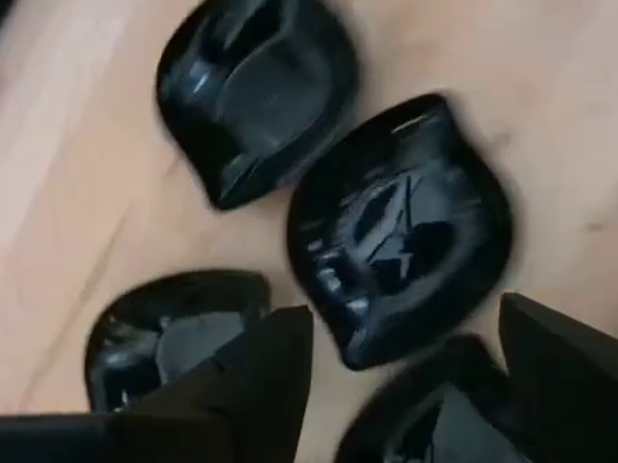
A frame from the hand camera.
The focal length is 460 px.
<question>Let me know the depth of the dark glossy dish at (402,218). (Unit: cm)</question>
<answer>17.1</answer>
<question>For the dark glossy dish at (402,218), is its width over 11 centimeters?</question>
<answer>no</answer>
